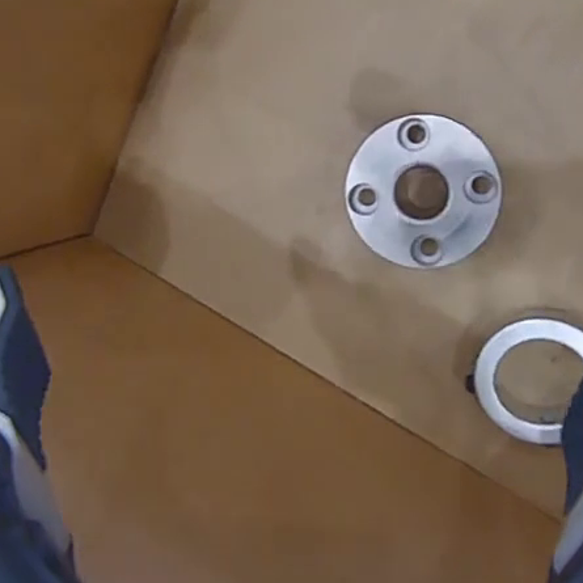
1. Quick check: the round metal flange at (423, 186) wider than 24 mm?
yes
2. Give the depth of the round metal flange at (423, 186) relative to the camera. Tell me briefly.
232 mm or so.
